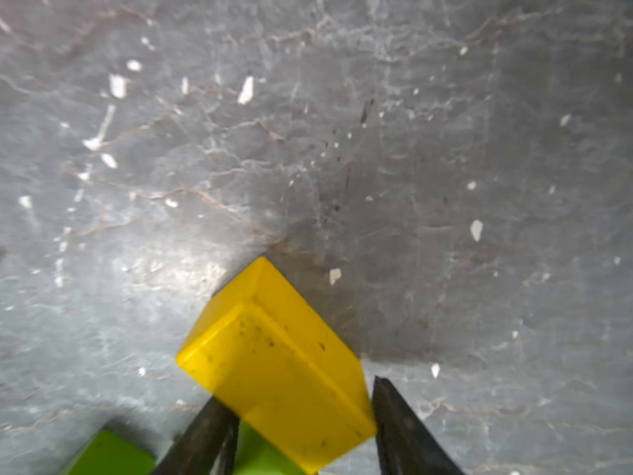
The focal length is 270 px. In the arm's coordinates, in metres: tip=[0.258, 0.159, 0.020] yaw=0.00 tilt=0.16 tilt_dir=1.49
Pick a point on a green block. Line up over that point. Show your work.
Green block: at (108, 456)
Spot straight below the gripper: (313, 390)
Offset right in the picture ≈ -0.085 m
Offset up in the picture ≈ -0.038 m
Picture right, in the arm's axes = (cos(yaw), sin(yaw)) = (cos(0.00), sin(0.00)) = (1.000, 0.000)
Picture up, in the arm's axes = (-sin(yaw), cos(yaw)) = (0.000, 1.000)
Move = offset right * picture right + offset up * picture up = -0.085 * (1.000, 0.000) + (-0.038) * (0.000, 1.000) = (-0.085, -0.038) m
New position = tip + move = (0.258, 0.159) + (-0.085, -0.038) = (0.173, 0.121) m
Length of the move = sqrt((-0.085)^2 + (-0.038)^2) = 0.093 m
Lined up before moving (within 0.02 m)? 0.093 >= 0.02, so no
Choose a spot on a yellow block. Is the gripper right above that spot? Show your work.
Yellow block: at (262, 352)
Spot straight below the gripper: (313, 390)
Offset right in the picture ≈ -0.015 m
Offset up in the picture ≈ 0.028 m
Picture right, in the arm's axes = (cos(yaw), sin(yaw)) = (cos(0.00), sin(0.00)) = (1.000, 0.000)
Picture up, in the arm's axes = (-sin(yaw), cos(yaw)) = (0.000, 1.000)
Move = offset right * picture right + offset up * picture up = -0.015 * (1.000, 0.000) + 0.028 * (0.000, 1.000) = (-0.015, 0.028) m
New position = tip + move = (0.258, 0.159) + (-0.015, 0.028) = (0.243, 0.187) m
Length of the move = sqrt((-0.015)^2 + 0.028^2) = 0.032 m
Lined up (within 0.02 m)? 0.032 >= 0.02, so no
